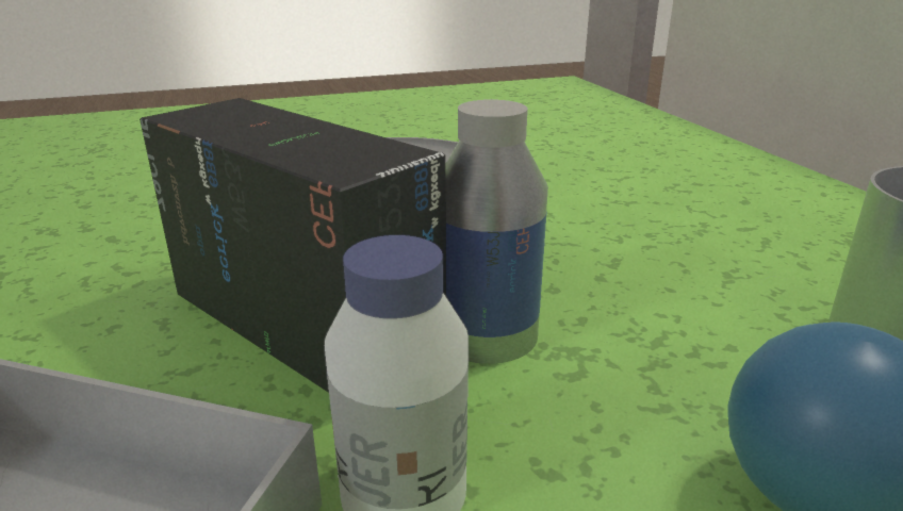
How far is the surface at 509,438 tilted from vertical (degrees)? 90
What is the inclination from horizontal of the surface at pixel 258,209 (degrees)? 90
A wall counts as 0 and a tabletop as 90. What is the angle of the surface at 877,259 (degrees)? 0
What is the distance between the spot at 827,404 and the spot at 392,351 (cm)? 13
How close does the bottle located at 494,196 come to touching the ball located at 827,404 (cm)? 10
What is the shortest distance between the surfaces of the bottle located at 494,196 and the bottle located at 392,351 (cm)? 6
